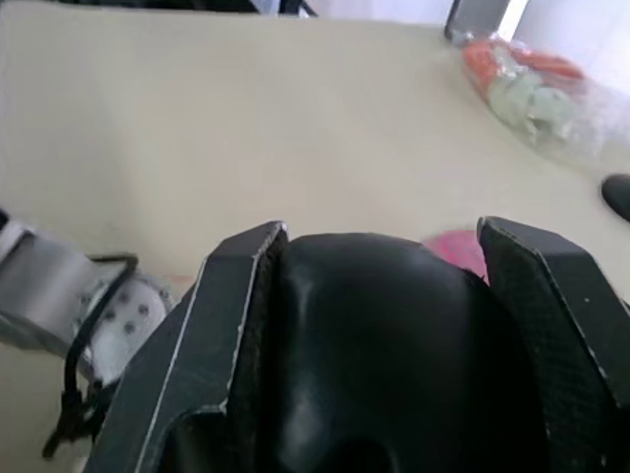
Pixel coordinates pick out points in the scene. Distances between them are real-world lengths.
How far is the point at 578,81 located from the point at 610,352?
0.835m

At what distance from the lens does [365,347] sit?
0.071 metres

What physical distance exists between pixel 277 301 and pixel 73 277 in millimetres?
278

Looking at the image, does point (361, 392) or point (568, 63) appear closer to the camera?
point (361, 392)

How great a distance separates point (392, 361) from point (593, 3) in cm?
109.5

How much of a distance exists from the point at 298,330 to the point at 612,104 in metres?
0.768

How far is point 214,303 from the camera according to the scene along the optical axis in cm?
7.1

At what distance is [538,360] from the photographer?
7.2cm

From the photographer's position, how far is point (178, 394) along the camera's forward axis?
0.060 meters

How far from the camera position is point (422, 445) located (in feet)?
0.215

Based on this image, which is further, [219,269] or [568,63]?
[568,63]

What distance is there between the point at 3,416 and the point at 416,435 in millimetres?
355

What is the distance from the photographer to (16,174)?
0.504 metres

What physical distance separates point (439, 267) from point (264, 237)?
2.8cm

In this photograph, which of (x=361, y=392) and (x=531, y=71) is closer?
(x=361, y=392)

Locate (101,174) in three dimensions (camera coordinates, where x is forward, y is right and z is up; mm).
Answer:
(527, -203, 60)

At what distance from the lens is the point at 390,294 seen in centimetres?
7.7

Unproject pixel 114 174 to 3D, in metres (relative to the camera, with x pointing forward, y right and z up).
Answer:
(0.530, -0.192, 0.060)

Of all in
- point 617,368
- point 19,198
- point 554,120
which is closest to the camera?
point 617,368

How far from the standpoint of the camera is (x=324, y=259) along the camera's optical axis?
0.083 meters

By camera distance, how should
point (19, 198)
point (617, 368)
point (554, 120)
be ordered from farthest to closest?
point (554, 120) > point (19, 198) > point (617, 368)

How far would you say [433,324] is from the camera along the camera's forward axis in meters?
0.075

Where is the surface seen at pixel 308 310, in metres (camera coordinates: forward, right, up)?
(0.075, -0.001, -0.010)
